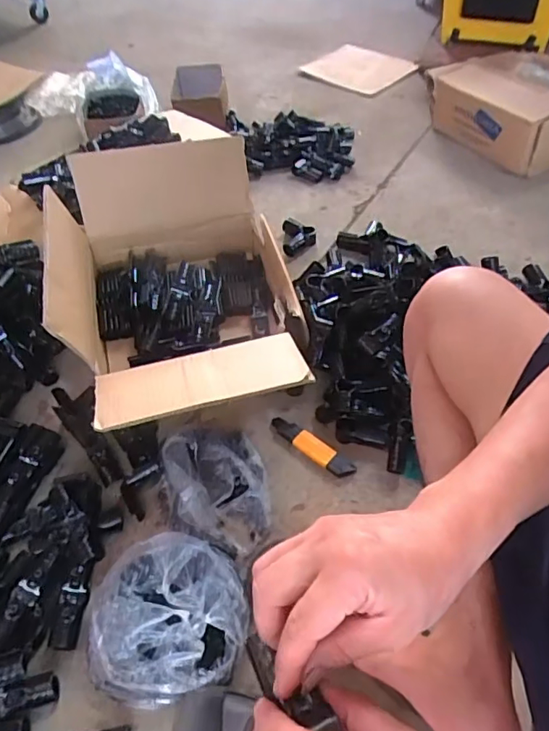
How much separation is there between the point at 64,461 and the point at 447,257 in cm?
76.8

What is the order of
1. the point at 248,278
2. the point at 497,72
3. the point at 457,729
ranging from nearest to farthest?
the point at 457,729 → the point at 248,278 → the point at 497,72

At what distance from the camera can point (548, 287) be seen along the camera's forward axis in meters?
1.026

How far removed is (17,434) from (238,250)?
530 millimetres

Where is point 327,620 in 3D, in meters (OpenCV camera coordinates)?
(0.029, 0.142, 0.301)

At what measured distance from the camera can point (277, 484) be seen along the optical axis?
0.831 meters

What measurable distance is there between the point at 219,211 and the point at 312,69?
3.938ft

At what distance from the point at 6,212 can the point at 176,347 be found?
584mm

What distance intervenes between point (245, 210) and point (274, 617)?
2.821 ft

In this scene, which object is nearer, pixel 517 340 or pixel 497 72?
pixel 517 340

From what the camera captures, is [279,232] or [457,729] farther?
[279,232]

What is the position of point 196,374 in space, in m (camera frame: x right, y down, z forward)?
(-0.112, 0.013, 0.780)

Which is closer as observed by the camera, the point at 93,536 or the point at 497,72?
the point at 93,536

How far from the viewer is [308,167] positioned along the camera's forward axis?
4.500 ft

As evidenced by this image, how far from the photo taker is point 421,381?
538 mm

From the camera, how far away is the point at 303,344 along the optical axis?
2.888 feet

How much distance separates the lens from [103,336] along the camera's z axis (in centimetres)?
97.0

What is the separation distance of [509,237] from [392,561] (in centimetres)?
104.3

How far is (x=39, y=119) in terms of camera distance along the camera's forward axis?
77.29 inches

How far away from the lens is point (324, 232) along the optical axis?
1213mm

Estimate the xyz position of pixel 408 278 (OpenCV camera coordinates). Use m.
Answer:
(0.215, -0.140, 0.866)

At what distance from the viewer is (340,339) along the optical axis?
87.6 cm

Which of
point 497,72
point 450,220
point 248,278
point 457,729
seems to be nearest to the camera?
point 457,729
